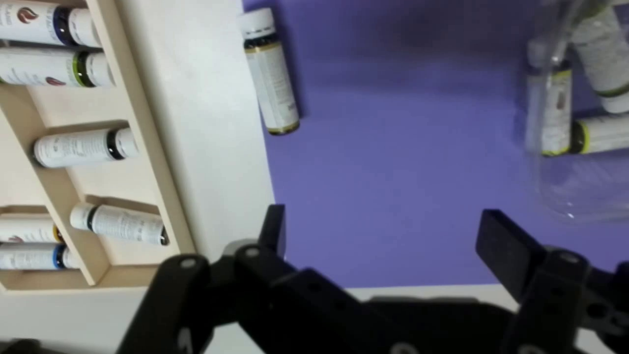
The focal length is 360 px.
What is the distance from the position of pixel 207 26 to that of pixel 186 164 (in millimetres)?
109

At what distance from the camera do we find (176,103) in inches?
10.48

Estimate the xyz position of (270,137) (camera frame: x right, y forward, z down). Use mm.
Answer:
(-36, 277, -32)

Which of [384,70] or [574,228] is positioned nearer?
[384,70]

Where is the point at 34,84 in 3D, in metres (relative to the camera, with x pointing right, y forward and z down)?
(-0.186, 0.238, -0.062)

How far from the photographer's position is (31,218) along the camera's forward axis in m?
0.297

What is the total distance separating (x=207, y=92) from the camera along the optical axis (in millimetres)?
261

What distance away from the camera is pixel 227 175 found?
295 millimetres

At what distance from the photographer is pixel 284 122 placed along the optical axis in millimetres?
241

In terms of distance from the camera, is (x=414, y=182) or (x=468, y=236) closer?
(x=414, y=182)

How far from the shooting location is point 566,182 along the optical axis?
0.937 ft

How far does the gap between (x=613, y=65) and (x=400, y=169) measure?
14.7cm

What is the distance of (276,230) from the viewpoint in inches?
5.19

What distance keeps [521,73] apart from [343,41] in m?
0.123

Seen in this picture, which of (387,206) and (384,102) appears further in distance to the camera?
(387,206)

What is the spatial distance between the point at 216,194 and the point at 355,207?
0.118 meters

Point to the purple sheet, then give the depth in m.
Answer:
[402, 172], 0.289 m

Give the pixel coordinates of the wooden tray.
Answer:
(142,122)

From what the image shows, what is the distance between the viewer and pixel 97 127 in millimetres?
273
